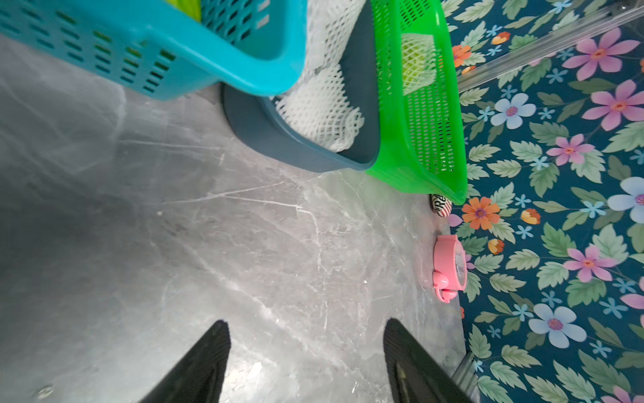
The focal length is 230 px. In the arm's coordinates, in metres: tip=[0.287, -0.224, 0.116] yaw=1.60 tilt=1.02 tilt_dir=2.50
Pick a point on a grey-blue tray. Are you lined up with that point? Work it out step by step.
Grey-blue tray: pixel (278, 139)
Going straight down, the gripper lands at: (210, 304)
Gap right in the image ≈ 0.015 m
Gap up in the image ≈ 0.110 m
Image right, in the arm's axes = (cos(yaw), sin(yaw)) = (cos(1.60), sin(1.60)) = (-0.029, 1.000)
Image up, in the arm's axes = (-sin(yaw), cos(yaw)) = (-1.000, -0.029)
Move = gap right × image right + gap up × image up = 0.015 × (-0.029, 1.000) + 0.110 × (-1.000, -0.029) = (-0.110, 0.012) m
Target = tip + move = (0.287, -0.224) + (-0.110, 0.012) = (0.177, -0.212) m
Distance to move = √((-0.110)² + 0.012²) = 0.111 m
Lined up (within 0.02 m)? 0.111 ≥ 0.02, so no
